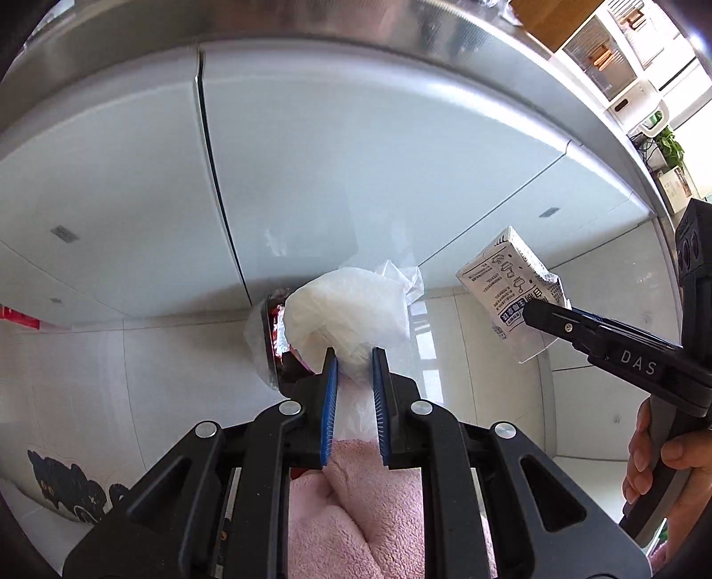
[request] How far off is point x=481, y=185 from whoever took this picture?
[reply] The distance from the camera to point x=481, y=185 is 29.5 centimeters.
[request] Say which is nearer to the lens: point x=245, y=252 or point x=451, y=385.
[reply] Of point x=245, y=252 and point x=451, y=385, the camera is closer to point x=245, y=252.
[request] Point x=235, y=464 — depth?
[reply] Seen from the camera, point x=235, y=464 lies at a depth of 6.1 centimeters.
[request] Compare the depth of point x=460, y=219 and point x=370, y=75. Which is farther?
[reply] Of point x=460, y=219 and point x=370, y=75, the more distant from the viewpoint is point x=460, y=219.
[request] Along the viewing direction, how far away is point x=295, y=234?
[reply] Along the camera's viewing axis, point x=295, y=234 is 35.0 centimeters out.
